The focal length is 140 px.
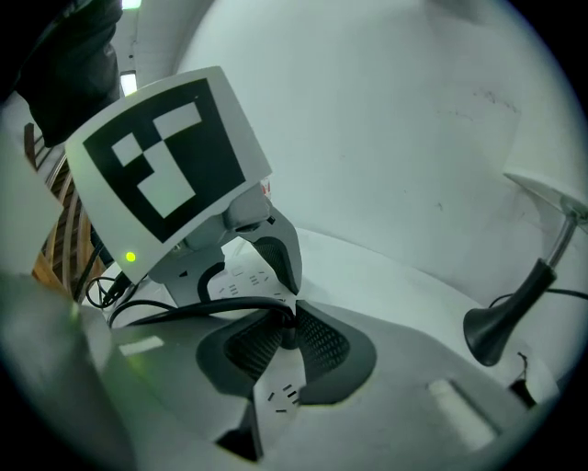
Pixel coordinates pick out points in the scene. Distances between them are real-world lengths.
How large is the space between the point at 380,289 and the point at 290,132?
355 mm

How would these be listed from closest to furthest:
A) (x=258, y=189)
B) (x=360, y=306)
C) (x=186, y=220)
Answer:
1. (x=186, y=220)
2. (x=258, y=189)
3. (x=360, y=306)

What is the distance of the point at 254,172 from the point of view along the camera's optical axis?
0.086 m

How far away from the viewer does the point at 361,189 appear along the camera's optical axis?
23.2 cm

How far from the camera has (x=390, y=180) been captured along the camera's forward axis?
192 mm

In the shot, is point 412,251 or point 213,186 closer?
point 213,186

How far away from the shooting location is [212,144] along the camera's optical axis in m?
0.061

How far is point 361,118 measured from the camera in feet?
0.581

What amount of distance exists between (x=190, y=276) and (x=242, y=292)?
0.257 ft

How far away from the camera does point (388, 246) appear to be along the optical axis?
0.774ft

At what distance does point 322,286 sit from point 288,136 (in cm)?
32.2

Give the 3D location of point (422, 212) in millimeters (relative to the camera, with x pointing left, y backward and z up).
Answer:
(-207, -175, 34)

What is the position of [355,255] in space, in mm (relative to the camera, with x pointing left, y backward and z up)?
(-119, -253, -41)

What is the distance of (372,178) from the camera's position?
0.692ft

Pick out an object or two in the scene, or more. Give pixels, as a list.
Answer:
- black stem (500, 321)
- black plug (286, 323)
- strip (289, 394)

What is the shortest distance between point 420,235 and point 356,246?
123mm

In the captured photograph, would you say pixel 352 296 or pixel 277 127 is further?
pixel 277 127

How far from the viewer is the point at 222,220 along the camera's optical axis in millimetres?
97
